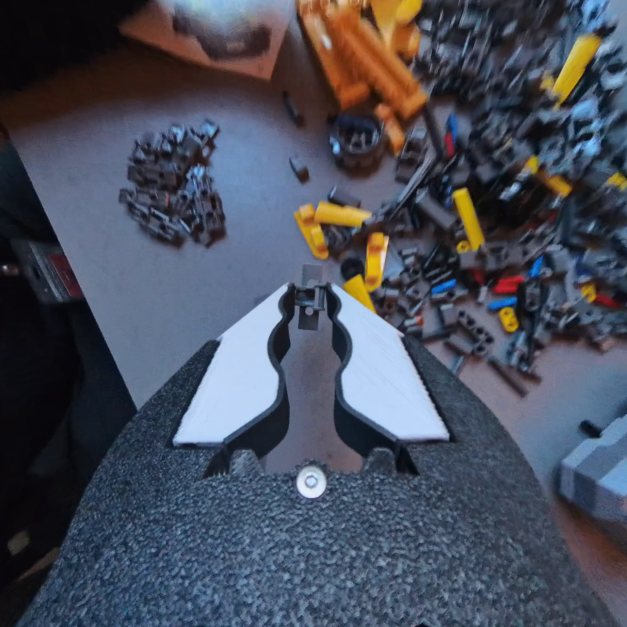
How far from the camera would you say the surface at (626, 361) is?
~171 millimetres

How far from the camera would you say the surface at (269, 159) is?
~196 millimetres

How far from the camera would you say the surface at (276, 369) is?
~82 millimetres

